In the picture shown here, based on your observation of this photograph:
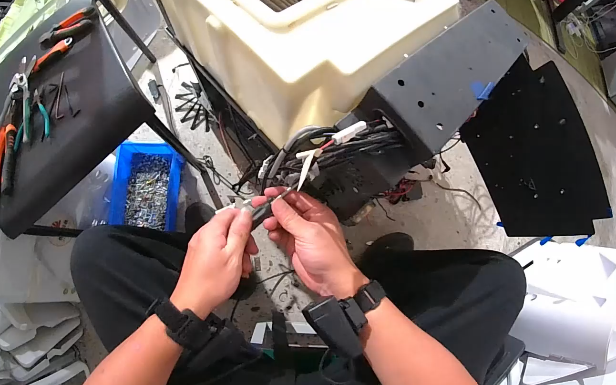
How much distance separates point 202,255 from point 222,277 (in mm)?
28

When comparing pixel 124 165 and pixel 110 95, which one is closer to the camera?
pixel 110 95

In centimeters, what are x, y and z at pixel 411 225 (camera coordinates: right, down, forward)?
(30.7, 10.0, 83.8)

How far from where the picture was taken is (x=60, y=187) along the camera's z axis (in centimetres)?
36.0

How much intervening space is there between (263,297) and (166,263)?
0.435 m

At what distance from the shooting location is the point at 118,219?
2.352 ft

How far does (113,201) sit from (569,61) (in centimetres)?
229.3

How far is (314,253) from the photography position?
11.70 inches

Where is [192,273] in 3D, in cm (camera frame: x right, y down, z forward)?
(-11.1, 7.8, 26.2)

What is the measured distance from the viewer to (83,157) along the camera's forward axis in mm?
365

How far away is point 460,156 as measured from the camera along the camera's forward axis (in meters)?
0.885

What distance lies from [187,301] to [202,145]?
648mm

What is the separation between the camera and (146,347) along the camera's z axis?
0.218 metres

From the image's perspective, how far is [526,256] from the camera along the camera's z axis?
0.782 meters

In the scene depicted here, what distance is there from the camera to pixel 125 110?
376 mm

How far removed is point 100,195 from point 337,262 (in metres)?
0.713

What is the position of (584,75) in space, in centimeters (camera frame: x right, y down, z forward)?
(179.5, -76.7, 115.8)

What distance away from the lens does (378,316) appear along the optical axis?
0.923ft

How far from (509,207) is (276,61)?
21.36 inches
